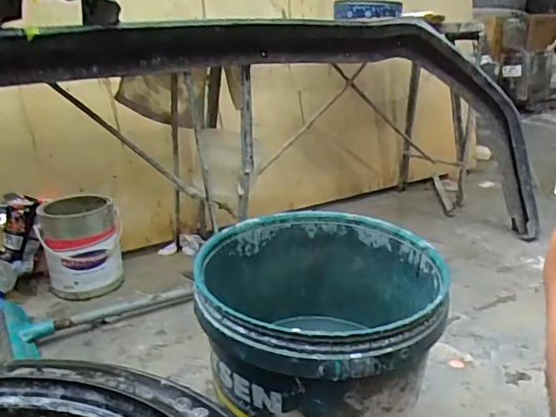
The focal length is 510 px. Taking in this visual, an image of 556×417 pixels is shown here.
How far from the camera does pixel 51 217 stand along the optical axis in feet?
3.646

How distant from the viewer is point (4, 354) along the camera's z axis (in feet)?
3.193

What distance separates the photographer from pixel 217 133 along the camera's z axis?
1.268 meters

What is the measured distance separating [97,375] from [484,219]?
1388mm

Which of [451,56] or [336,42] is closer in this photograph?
[336,42]

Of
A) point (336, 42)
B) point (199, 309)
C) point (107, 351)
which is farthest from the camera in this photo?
point (336, 42)

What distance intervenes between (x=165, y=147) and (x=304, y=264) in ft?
2.188

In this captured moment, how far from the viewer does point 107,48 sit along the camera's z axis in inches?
36.85

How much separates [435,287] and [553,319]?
0.657ft

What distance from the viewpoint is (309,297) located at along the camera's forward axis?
2.658 feet

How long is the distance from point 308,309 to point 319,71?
2.800 feet

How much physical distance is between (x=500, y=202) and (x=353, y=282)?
1.197m

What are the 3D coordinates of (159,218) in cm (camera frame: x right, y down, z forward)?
(-32.8, 2.9, 141.3)

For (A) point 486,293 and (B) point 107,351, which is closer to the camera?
(B) point 107,351

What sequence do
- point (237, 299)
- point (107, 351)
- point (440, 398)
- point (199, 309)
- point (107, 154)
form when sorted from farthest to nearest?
1. point (107, 154)
2. point (107, 351)
3. point (440, 398)
4. point (237, 299)
5. point (199, 309)

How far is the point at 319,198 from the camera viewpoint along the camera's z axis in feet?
5.813

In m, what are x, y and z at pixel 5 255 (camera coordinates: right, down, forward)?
(-0.619, 0.107, 1.158)

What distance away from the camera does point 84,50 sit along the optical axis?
0.920m

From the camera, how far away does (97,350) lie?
1012mm

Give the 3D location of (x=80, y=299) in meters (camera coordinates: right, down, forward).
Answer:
(-0.456, 0.211, 1.176)

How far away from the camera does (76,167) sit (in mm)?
1269

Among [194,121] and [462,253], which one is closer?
[194,121]

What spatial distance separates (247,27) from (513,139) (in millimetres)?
836
